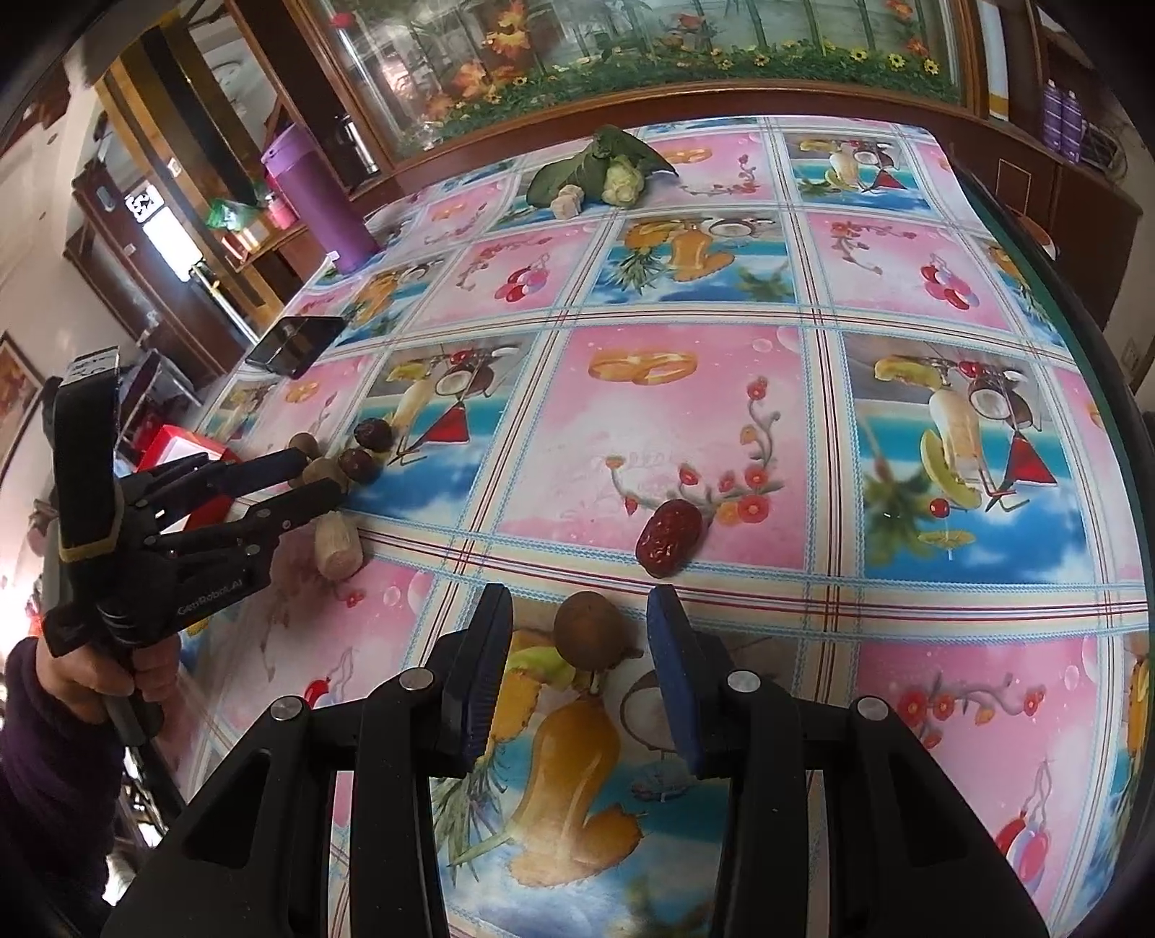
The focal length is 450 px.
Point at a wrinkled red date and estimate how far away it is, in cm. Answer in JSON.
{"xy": [668, 542], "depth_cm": 14.3}
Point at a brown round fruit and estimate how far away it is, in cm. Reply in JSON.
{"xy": [591, 636], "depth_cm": 13.3}
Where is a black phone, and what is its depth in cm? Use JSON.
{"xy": [294, 343], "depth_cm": 37.3}
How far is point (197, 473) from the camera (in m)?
0.180
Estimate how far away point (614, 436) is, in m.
0.193
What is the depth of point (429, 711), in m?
0.072
